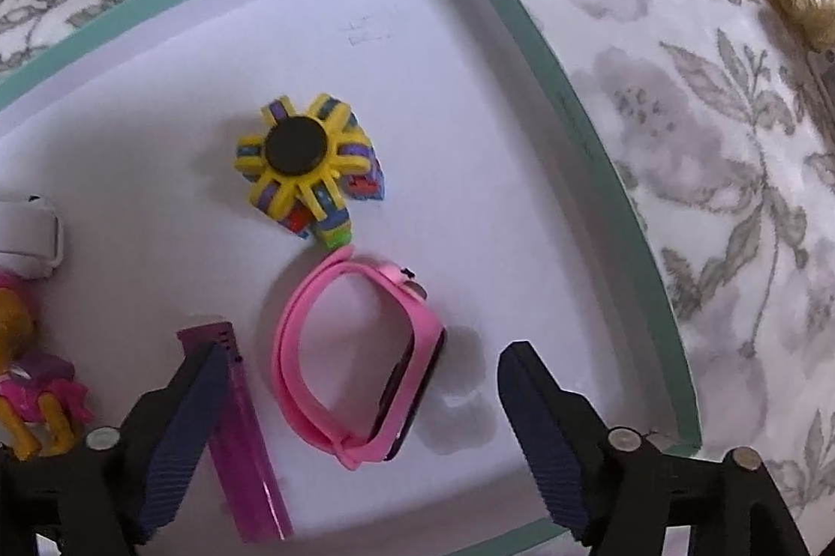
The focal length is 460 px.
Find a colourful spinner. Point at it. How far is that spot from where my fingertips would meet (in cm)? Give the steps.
Where the fingertips would meet: pixel (362, 350), depth ≈ 12.9 cm
Colourful spinner: pixel (314, 159), depth ≈ 11.9 cm
Forward = object depth - fingertip depth = 11.9 - 12.9 = -1.0 cm
Right of the fingertips ≈ -1.2 cm
Down from the fingertips ≈ -5.3 cm
Distance = sqrt(forward^2 + right^2 + down^2) = sqrt((-1.0)^2 + (-1.2)^2 + (-5.3)^2) = 5.5 cm
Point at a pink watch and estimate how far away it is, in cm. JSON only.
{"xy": [310, 420], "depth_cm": 13.2}
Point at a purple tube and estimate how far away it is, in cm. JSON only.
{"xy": [235, 443], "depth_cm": 13.8}
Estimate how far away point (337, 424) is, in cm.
14.1
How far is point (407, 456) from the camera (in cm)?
14.2
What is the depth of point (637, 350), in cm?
13.5
